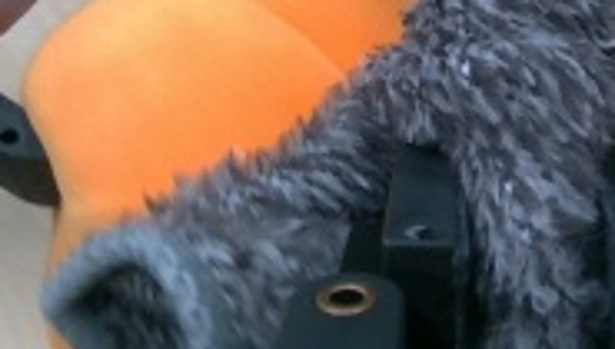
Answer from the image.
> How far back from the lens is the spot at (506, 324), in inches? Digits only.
3.0
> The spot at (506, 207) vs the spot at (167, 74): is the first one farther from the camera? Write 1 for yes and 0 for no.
0
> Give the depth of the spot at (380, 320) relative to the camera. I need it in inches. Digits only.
2.6
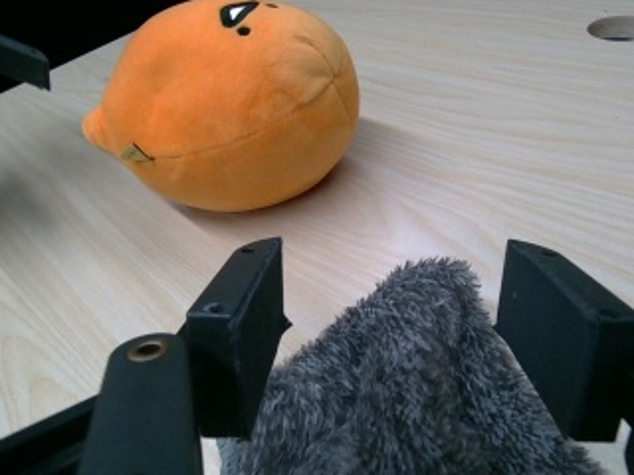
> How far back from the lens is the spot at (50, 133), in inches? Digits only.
16.4
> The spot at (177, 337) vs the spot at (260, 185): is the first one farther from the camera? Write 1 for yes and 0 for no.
0
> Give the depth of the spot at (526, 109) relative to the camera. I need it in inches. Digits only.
10.8
